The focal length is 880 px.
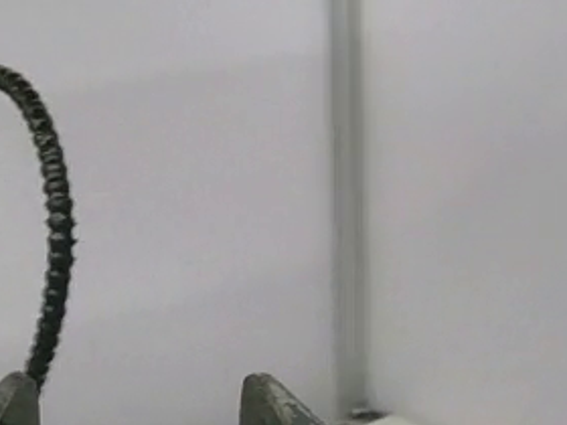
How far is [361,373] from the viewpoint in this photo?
114.5 cm

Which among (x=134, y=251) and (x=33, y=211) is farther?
(x=134, y=251)

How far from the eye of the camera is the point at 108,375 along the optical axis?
93.4 cm

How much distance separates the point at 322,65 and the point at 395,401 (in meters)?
0.42

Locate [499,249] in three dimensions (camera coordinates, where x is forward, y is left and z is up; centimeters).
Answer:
(94.6, -21.7, -4.1)

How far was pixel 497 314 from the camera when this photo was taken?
961 millimetres

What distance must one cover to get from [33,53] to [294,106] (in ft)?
1.06

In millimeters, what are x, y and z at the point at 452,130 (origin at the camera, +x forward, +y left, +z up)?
(964, -172, 83)

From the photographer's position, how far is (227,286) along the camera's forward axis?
101.2 cm

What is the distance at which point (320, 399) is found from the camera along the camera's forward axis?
113.8 centimetres

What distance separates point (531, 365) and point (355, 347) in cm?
25.5

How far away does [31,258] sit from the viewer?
855 millimetres

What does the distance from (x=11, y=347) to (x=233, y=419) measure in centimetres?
31.6

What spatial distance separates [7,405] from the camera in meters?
0.12

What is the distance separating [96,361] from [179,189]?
0.682ft

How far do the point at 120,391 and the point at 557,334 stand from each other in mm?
457

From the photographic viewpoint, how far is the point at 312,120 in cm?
104.1

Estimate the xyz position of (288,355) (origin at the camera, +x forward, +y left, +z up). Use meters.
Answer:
(1.091, -0.004, -0.179)

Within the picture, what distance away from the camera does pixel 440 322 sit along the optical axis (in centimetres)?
103.0
